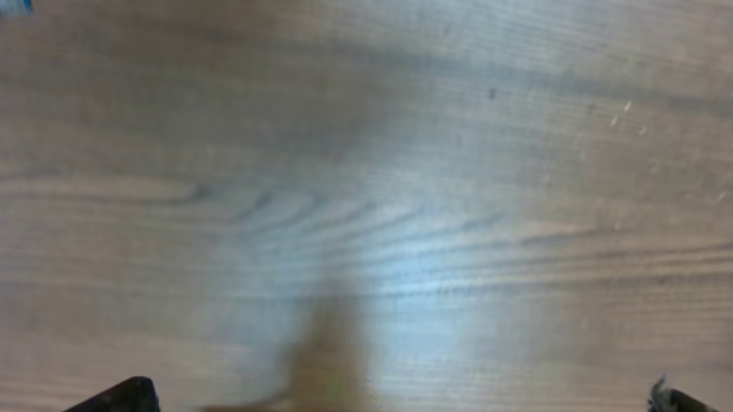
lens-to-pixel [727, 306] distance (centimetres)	34.8
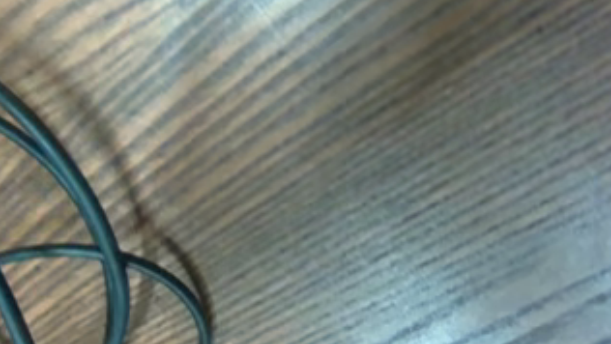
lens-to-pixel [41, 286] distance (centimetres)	17.1
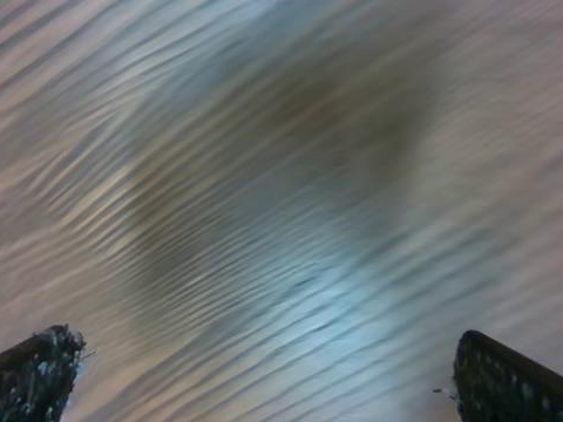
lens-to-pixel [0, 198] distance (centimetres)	14.2
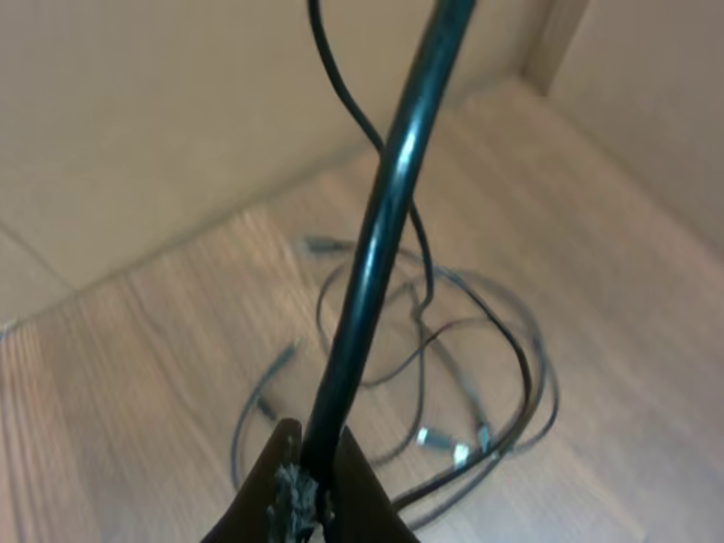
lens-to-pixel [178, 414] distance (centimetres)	46.1
